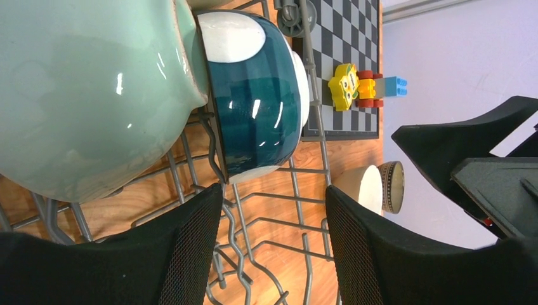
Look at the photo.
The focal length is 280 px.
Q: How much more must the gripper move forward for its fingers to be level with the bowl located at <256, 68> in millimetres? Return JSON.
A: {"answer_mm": 41}
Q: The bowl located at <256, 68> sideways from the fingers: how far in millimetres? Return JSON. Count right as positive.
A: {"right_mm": -9}
